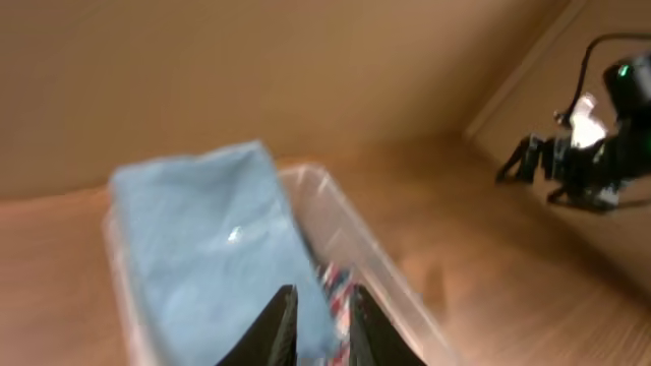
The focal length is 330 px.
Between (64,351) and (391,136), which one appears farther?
(391,136)

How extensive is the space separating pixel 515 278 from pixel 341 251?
14.99 inches

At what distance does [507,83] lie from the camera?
0.861 m

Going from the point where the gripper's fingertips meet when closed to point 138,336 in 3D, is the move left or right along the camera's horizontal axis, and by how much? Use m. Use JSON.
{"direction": "left", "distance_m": 0.156}

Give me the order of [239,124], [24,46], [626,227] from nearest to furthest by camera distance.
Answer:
[24,46], [239,124], [626,227]

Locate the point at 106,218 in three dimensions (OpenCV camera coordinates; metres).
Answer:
(-0.325, 0.051, 0.483)

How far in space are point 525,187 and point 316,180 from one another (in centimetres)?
66.1

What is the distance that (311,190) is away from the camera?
490mm

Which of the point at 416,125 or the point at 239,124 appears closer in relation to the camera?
the point at 239,124

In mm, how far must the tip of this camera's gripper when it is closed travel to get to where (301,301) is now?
235

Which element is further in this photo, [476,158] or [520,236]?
[476,158]

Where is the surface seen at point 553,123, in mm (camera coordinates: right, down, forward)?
(547, -144, 786)

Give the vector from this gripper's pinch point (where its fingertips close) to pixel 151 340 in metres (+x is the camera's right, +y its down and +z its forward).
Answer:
(-0.149, 0.101, 0.185)

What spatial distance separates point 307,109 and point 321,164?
0.136 m

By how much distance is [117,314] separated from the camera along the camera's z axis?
0.397 metres

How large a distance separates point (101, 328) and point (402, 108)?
664 millimetres

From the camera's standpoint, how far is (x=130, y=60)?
40.1 centimetres

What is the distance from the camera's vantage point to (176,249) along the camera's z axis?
333 millimetres

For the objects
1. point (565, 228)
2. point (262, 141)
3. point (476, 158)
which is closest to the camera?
point (262, 141)

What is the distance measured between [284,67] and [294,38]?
49mm

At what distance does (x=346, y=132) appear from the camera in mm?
717

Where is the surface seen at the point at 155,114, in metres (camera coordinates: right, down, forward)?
(-0.245, -0.099, 0.469)

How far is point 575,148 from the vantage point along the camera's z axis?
41.4cm

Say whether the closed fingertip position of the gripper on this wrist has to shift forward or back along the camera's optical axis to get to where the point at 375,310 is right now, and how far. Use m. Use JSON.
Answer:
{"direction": "back", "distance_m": 0.020}

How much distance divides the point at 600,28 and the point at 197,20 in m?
0.795

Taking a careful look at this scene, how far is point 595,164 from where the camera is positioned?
0.390m

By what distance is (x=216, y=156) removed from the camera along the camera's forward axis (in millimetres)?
362
